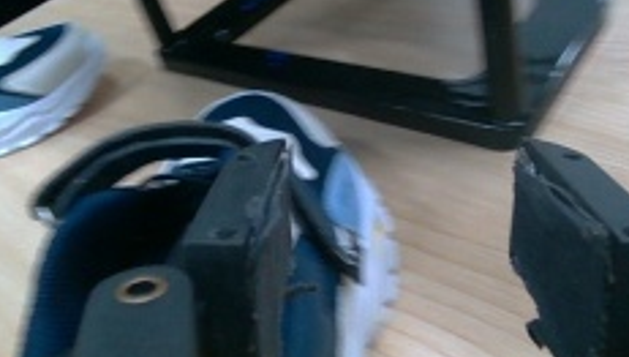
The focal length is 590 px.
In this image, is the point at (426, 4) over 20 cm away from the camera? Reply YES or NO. YES
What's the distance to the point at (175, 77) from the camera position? Depth: 40.2 cm.
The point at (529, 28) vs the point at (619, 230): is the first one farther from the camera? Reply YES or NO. YES
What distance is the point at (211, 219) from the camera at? Depth: 7.7 cm.
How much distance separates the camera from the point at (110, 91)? The point at (110, 91) sits about 41.5 cm away.
